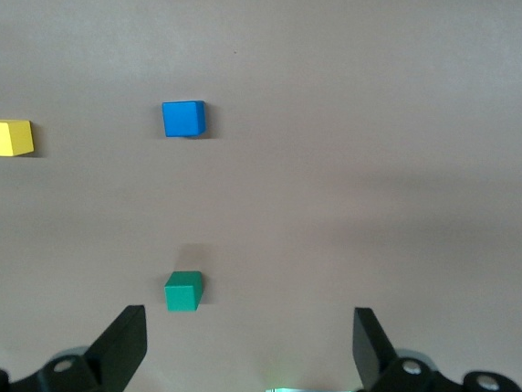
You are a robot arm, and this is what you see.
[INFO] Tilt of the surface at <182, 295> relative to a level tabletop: 1°
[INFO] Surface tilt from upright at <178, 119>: 88°
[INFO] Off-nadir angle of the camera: 17°
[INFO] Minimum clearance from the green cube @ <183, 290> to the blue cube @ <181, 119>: 24.3 centimetres
